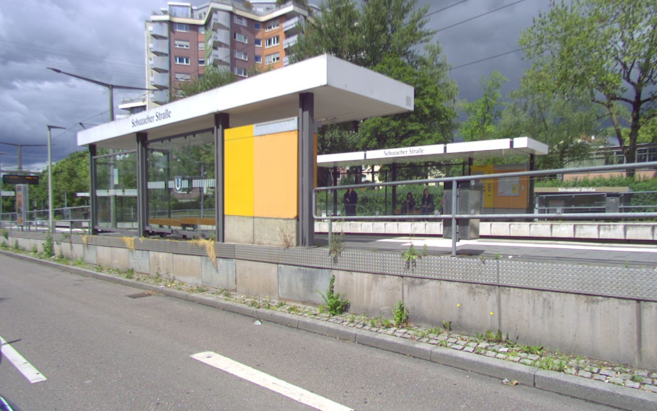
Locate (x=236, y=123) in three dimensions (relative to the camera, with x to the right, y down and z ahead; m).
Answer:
(-1.98, -1.72, 8.96)

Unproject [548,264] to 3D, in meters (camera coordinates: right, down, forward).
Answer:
(2.11, 0.55, 3.87)

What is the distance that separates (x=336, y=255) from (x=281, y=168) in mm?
1779

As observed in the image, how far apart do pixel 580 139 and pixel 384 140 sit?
16021 millimetres

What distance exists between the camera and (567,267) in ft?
12.2

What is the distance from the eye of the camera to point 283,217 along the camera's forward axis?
6568 mm

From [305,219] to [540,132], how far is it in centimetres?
3333

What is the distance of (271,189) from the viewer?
6763 millimetres

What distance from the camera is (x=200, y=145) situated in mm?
12526

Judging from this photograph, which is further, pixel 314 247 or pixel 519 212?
pixel 314 247

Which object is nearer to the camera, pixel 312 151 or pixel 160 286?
pixel 312 151

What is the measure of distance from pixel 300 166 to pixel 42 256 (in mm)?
14629

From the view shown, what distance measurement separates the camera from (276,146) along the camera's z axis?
6.69m

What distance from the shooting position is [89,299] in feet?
25.5

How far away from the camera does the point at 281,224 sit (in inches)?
261

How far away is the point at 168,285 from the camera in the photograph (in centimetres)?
844

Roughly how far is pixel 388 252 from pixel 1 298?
25.6ft

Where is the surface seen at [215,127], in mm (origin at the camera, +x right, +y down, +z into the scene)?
(-2601, -1732, 9575)

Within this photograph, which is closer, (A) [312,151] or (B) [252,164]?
(A) [312,151]

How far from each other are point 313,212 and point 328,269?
88 cm

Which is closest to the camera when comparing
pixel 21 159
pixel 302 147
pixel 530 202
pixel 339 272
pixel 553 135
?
pixel 339 272

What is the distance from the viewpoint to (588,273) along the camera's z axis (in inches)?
143

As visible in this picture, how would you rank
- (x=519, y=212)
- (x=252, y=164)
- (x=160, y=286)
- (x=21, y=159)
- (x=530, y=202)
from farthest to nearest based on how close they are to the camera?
(x=21, y=159), (x=530, y=202), (x=160, y=286), (x=252, y=164), (x=519, y=212)
